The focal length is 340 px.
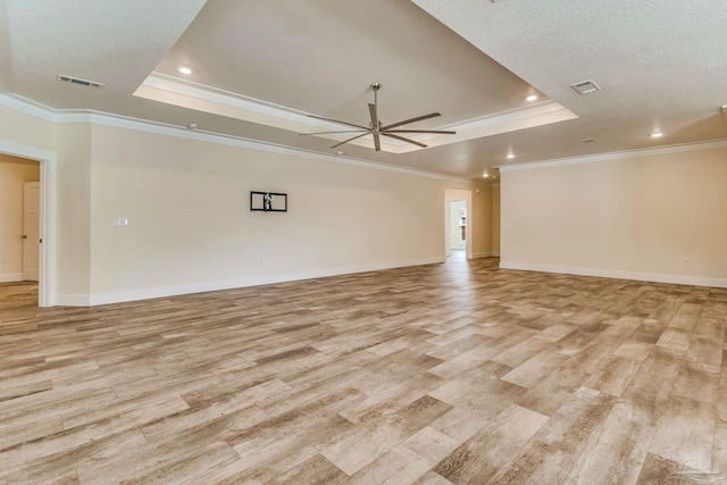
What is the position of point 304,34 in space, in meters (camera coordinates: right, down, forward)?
(-0.57, -2.03, 3.30)

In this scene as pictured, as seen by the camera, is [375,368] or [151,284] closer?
[375,368]

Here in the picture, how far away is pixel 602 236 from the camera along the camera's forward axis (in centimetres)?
750

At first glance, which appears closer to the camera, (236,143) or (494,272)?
(236,143)

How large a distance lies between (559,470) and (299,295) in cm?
439

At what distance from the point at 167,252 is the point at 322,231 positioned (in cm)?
305

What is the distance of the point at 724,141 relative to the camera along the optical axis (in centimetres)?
611

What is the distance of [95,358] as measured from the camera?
294 cm

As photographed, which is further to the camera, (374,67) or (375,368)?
(374,67)

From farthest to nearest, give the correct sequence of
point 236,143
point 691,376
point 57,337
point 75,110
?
1. point 236,143
2. point 75,110
3. point 57,337
4. point 691,376

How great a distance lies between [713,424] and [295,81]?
15.9 feet

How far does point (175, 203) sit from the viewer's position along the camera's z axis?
18.1ft

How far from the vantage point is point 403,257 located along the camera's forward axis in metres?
9.27

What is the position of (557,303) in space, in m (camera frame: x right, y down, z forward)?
(2.81, 0.89, 4.93)

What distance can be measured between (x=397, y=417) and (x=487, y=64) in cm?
376

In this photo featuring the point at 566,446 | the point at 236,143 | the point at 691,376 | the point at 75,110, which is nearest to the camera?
the point at 566,446

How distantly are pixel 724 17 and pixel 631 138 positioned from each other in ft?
13.2

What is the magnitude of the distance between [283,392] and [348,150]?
18.3ft

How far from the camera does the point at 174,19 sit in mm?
2646

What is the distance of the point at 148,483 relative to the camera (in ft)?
4.94

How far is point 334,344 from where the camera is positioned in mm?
3256

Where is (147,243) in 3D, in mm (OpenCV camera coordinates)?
(-3369, 18, 5281)

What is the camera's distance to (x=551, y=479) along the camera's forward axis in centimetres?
152
